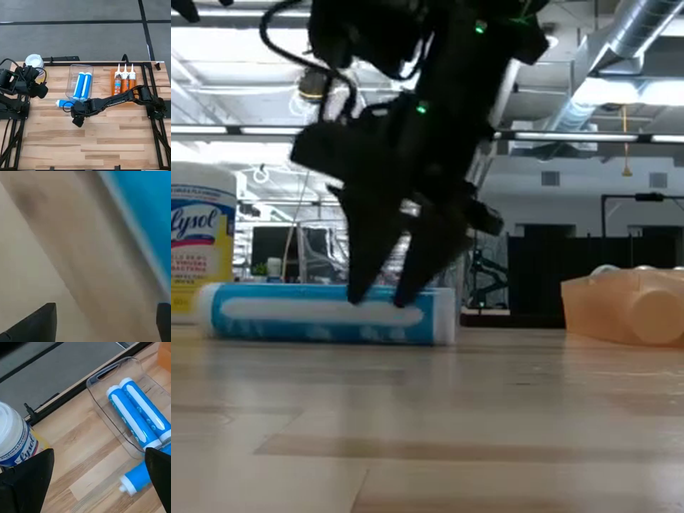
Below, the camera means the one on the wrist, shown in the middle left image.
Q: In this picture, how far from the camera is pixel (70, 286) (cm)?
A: Its depth is about 14.2 centimetres.
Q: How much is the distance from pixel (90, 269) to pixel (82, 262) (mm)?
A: Estimated: 7 millimetres.
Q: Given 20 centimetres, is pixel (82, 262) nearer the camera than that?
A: yes
